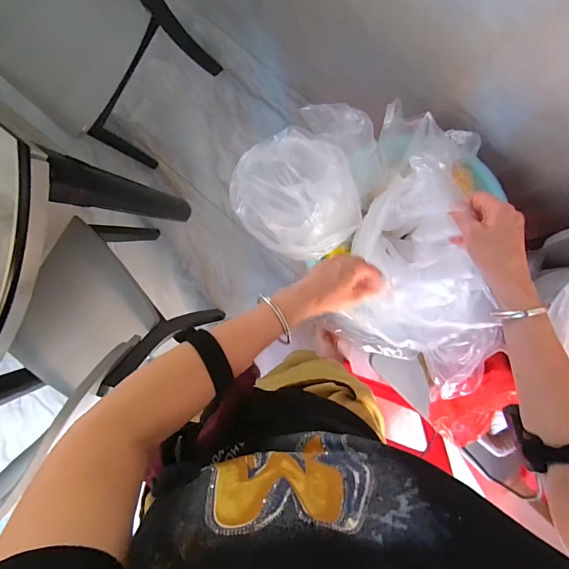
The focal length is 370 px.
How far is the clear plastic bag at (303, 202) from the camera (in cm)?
58.2
